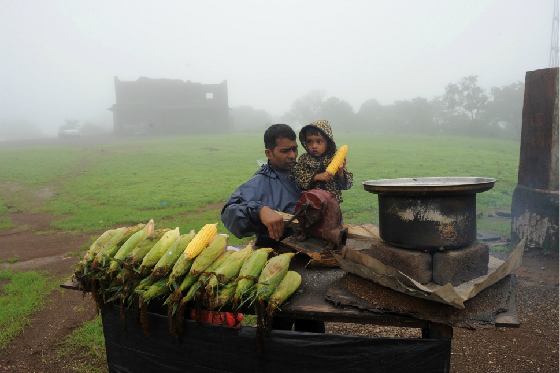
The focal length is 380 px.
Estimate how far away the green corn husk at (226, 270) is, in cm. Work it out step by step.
Opposite edges: (206, 290), (252, 245)
True span ≈ 39.8 cm
Apparent span = √((252 - 206)² + (290 - 245)²) = 64 px
Depth = focal length · true span / apparent span = 380 · 39.8 / 64 = 236.3 cm
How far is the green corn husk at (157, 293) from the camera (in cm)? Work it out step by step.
Opposite edges: (167, 276), (141, 325)
True span ≈ 33.7 cm
Apparent span = √((167 - 141)² + (325 - 276)²) = 55 px
Depth = focal length · true span / apparent span = 380 · 33.7 / 55 = 232.8 cm
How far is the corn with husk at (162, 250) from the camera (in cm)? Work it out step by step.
Opposite edges: (178, 226), (141, 269)
True span ≈ 37.1 cm
Apparent span = √((178 - 141)² + (269 - 226)²) = 57 px
Depth = focal length · true span / apparent span = 380 · 37.1 / 57 = 247.3 cm
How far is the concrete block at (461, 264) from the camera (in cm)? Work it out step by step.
Opposite edges: (432, 272), (489, 257)
True span ≈ 33.8 cm
Apparent span = √((489 - 432)² + (272 - 257)²) = 59 px
Depth = focal length · true span / apparent span = 380 · 33.8 / 59 = 217.7 cm
